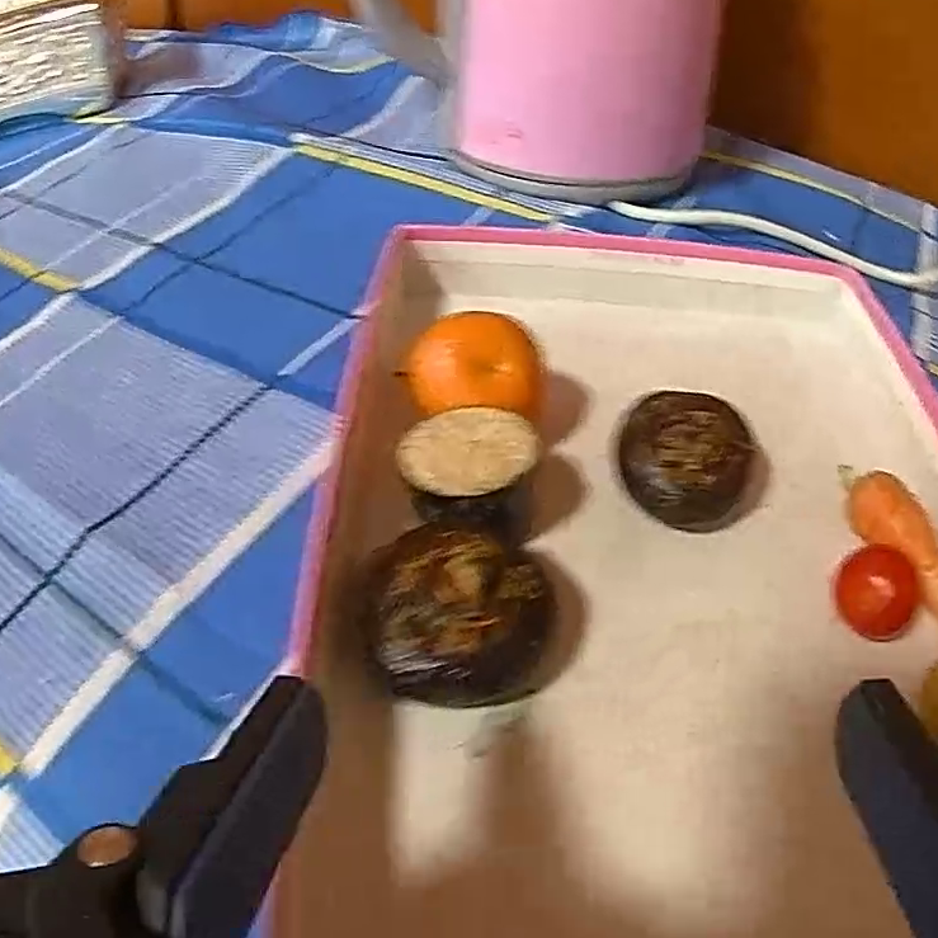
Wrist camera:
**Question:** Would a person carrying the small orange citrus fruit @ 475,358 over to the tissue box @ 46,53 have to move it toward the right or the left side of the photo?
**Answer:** left

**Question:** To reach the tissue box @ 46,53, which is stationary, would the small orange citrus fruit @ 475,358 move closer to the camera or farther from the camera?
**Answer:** farther

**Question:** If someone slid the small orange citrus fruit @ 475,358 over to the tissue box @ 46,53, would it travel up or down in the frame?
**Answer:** up

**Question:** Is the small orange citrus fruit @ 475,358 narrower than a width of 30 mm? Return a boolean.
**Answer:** false

